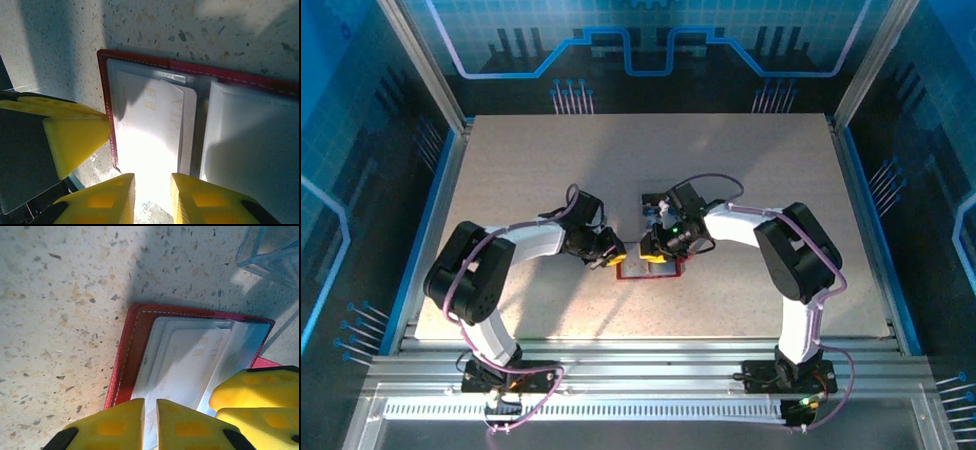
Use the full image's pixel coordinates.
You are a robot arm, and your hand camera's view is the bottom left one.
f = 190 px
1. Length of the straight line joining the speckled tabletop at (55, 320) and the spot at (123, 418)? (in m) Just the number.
0.042
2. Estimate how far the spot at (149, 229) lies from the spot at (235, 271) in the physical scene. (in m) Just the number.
0.067
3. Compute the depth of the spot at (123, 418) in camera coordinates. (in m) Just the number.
0.069
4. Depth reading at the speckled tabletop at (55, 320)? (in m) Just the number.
0.063
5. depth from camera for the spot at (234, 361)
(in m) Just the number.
0.160
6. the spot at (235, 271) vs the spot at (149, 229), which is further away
spot at (235, 271)
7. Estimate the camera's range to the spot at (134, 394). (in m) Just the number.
0.099
